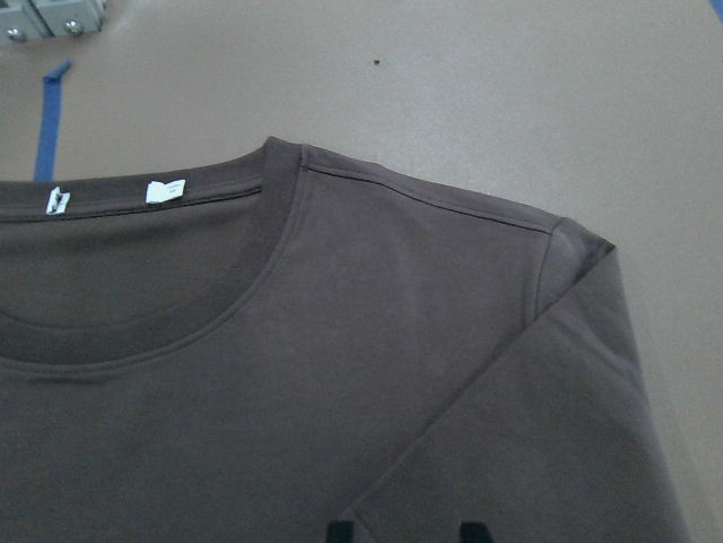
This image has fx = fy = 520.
<question>Estimate, in the real 3D scene, the distance from the spot at pixel (54, 407) to the spot at pixel (459, 236). Give it in mm.</question>
<answer>about 197 millimetres</answer>
<question>Please give distance of the spot at pixel (489, 169) from the spot at pixel (312, 355). Give it in mm.</question>
<answer>about 133 millimetres</answer>
<question>Work out how far the spot at pixel (489, 169) is from the camera's viewpoint. Give it in mm.</question>
<answer>about 273 millimetres</answer>
<question>If I'm looking through this camera, how far away is the spot at pixel (401, 235) (mm)?</question>
<answer>about 256 millimetres</answer>
<question>Estimate depth: the spot at pixel (272, 460). Give it in mm.</question>
<answer>about 214 millimetres</answer>
